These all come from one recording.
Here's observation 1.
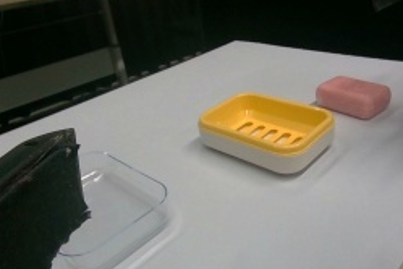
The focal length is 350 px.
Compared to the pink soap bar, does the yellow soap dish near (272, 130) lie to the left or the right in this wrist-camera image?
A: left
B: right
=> A
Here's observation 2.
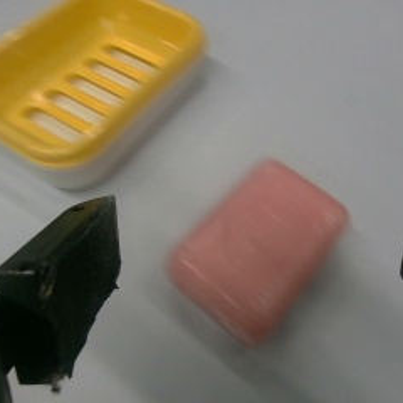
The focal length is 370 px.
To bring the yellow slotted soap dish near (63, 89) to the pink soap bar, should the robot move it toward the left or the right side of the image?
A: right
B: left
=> A
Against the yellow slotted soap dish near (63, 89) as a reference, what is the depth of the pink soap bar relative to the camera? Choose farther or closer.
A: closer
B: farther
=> A
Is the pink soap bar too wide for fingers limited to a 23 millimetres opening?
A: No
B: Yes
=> B
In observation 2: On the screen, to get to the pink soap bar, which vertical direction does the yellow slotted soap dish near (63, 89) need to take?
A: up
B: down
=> B
